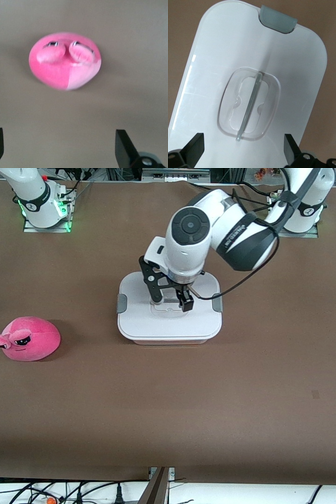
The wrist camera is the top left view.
Question: How far does the arm still need to advance before the fingertips are even with the toy at x=65, y=67?
Answer: 25.7 centimeters

Question: does the gripper's pointing line pass within 5 centimeters of the toy at x=65, y=67
Answer: Yep

